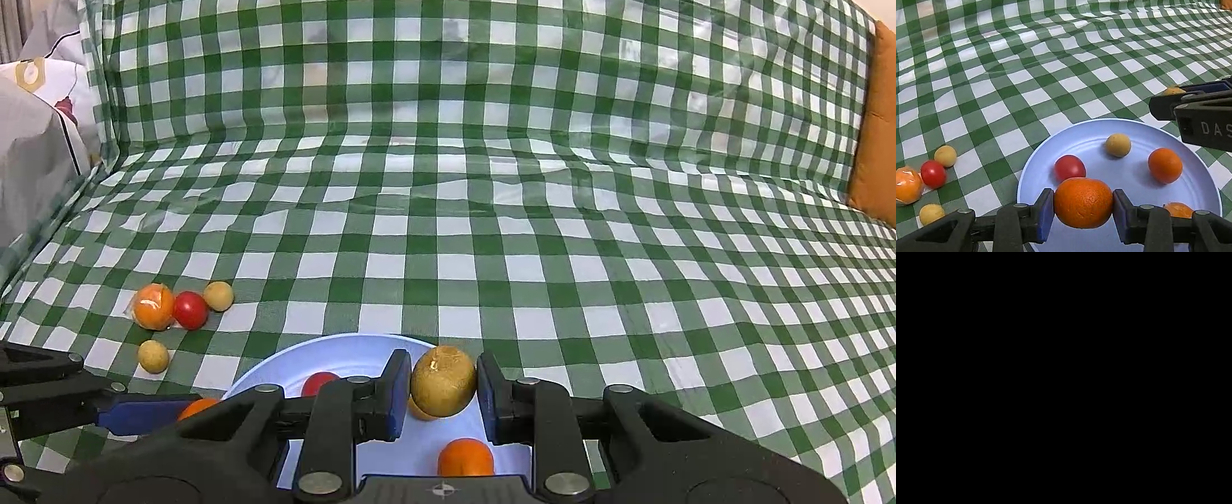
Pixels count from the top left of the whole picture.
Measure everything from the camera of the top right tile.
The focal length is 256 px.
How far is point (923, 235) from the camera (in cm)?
6.9
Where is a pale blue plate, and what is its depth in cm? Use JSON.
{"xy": [1037, 158], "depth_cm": 25.5}
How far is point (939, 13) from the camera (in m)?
0.408
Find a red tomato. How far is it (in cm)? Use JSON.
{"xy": [1070, 167], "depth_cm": 24.6}
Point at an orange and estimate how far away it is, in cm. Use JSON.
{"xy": [1084, 202], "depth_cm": 13.1}
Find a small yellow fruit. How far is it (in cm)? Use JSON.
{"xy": [1118, 145], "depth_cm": 27.8}
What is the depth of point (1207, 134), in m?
0.104
